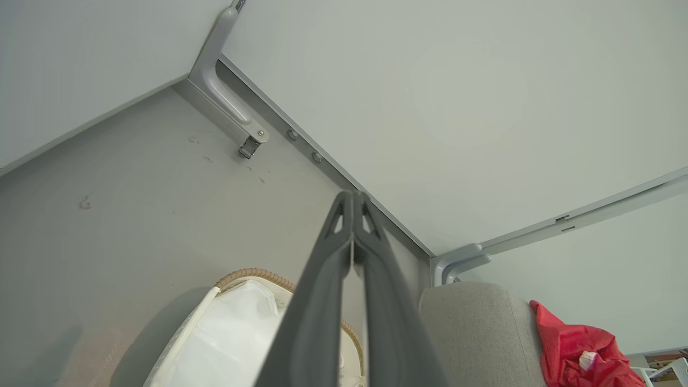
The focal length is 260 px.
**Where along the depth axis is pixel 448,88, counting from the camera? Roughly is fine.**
23 inches.

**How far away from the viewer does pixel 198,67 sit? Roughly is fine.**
20 inches.

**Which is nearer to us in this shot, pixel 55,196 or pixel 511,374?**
Pixel 55,196.

